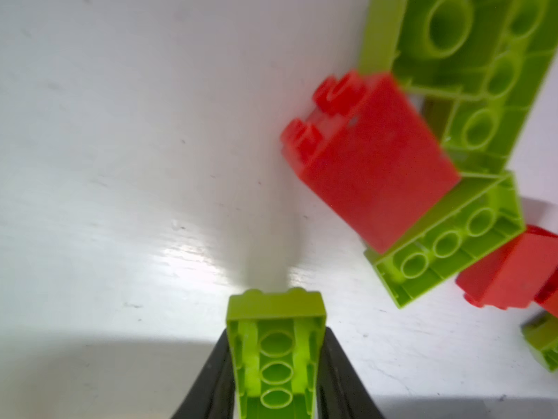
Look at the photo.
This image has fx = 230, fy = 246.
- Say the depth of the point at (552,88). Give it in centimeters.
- The point at (552,88) has a depth from the camera of 9.6cm.
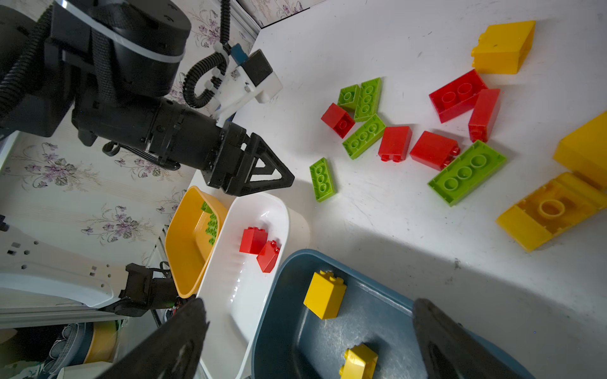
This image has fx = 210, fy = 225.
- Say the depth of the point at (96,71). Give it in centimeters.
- The point at (96,71) has a depth from the camera of 16.0cm.
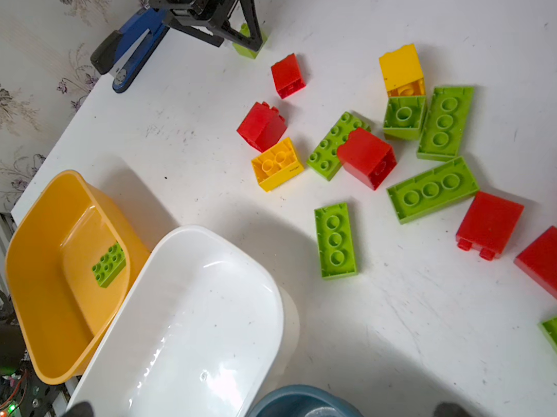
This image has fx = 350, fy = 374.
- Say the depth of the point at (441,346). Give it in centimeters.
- The point at (441,346) has a depth from the camera of 26.5cm.
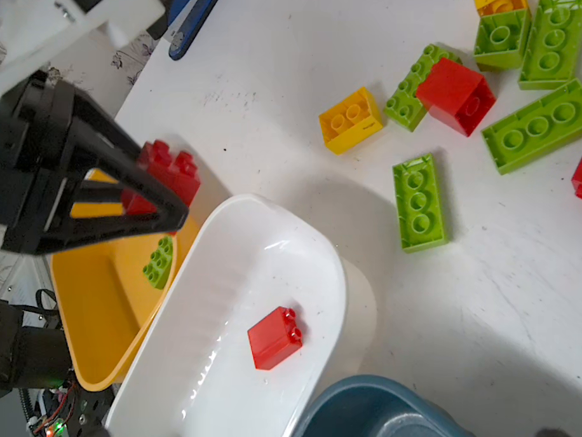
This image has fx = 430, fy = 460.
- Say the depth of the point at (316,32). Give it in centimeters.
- The point at (316,32) has a depth from the camera of 44.6cm.
